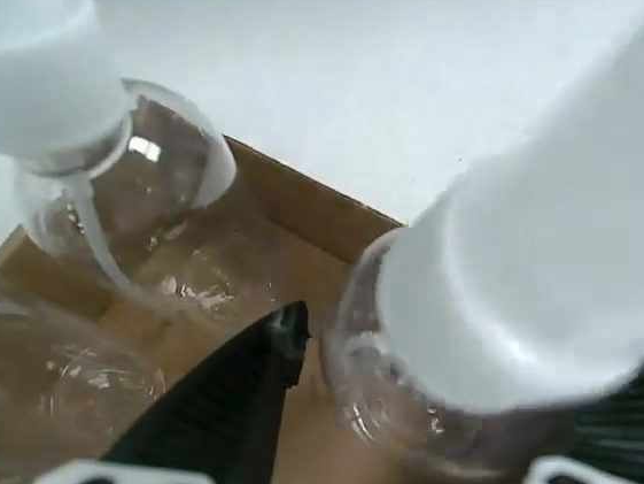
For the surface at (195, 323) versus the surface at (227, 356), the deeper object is the surface at (195, 323).
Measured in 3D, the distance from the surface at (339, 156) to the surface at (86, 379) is 0.12 m.
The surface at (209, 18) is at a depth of 0.22 m.
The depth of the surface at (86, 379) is 0.18 m.
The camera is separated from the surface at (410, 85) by 0.20 m.
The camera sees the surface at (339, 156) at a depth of 0.19 m.
